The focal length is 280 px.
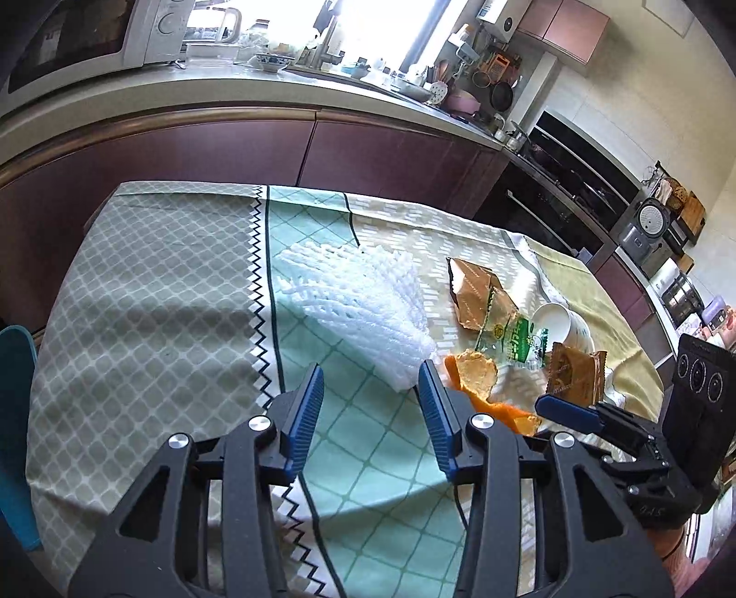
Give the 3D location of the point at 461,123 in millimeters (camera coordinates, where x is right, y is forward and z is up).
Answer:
(441, 1143, 843)

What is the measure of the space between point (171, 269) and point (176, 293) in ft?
0.08

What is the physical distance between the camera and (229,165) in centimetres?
41.4

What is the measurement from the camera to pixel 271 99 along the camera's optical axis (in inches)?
14.73

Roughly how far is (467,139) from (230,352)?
1.24 meters

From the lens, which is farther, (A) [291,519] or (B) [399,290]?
(B) [399,290]

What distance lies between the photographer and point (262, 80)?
334 millimetres

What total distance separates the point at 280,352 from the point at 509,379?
0.18 metres

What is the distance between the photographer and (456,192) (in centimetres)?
138.6

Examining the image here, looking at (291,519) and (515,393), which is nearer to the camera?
(291,519)

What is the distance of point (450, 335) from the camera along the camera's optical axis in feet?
0.73

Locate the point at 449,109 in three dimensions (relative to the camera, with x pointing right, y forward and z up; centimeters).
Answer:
(49.9, 145.2, 118.6)

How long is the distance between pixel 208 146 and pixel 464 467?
0.50 metres

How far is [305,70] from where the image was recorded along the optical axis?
0.75 m

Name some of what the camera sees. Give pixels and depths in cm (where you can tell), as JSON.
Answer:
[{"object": "patterned tablecloth", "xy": [152, 285], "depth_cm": 14.2}, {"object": "white foam net", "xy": [354, 304]}]

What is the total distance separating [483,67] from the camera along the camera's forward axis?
1.39m

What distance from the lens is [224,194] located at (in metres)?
0.22
